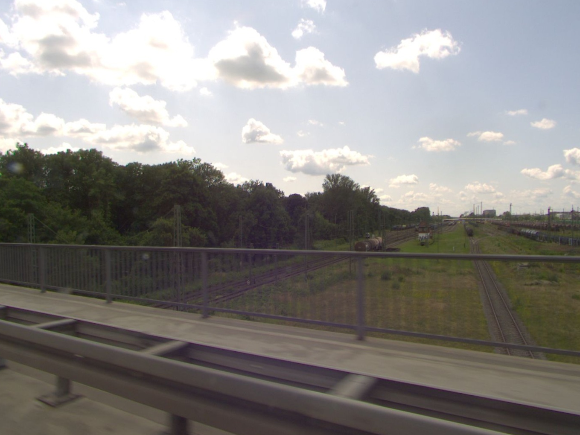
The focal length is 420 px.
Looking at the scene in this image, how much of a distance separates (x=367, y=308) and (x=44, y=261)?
41.6 meters

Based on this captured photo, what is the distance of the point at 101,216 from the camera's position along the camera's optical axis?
6756 cm

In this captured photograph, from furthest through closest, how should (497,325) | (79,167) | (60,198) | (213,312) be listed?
(79,167)
(60,198)
(213,312)
(497,325)

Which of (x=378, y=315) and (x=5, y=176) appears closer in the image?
(x=378, y=315)

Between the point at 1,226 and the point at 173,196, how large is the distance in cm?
3012

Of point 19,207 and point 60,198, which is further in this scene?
point 60,198

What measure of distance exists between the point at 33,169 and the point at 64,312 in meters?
81.4

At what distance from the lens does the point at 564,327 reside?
37.6 m

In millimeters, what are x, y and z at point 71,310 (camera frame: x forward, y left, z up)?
(6800, 3644, -1481)

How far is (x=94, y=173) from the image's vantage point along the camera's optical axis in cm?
7504

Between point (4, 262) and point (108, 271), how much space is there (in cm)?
429

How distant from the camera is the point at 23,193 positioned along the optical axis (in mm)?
61645

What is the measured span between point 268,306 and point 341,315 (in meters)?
7.64

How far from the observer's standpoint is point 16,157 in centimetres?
7290

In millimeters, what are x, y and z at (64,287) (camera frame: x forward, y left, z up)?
(8171, 4509, -1355)

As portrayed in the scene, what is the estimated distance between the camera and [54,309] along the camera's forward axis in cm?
691

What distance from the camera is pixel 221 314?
38974 mm

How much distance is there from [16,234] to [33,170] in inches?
959

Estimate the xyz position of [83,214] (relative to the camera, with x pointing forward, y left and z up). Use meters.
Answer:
(76.89, 38.69, 0.43)

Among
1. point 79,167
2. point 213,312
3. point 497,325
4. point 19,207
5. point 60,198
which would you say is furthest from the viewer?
point 79,167

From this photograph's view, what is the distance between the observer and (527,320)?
41.4 meters

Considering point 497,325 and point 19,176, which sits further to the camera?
point 19,176

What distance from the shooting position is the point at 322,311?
147 ft
